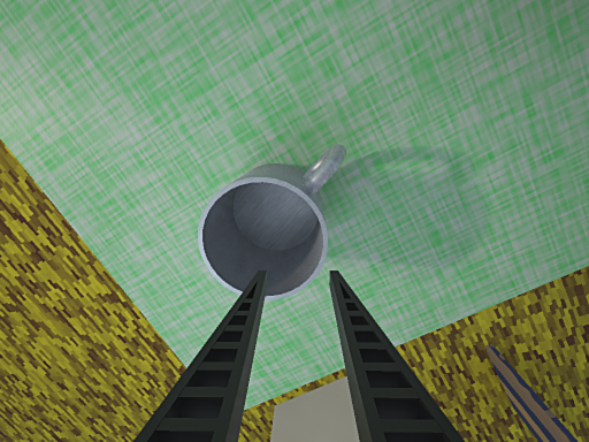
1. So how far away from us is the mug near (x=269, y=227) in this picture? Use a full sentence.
Measured from the camera, the mug near (x=269, y=227) is 0.262 m away.
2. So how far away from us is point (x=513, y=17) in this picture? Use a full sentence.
Measured from the camera, point (x=513, y=17) is 0.212 m away.
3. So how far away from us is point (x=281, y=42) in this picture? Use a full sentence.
Measured from the camera, point (x=281, y=42) is 0.223 m away.
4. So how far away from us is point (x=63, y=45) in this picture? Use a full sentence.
Measured from the camera, point (x=63, y=45) is 0.230 m away.
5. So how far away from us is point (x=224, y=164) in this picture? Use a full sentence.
Measured from the camera, point (x=224, y=164) is 0.252 m away.
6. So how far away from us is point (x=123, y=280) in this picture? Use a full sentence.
Measured from the camera, point (x=123, y=280) is 0.289 m away.
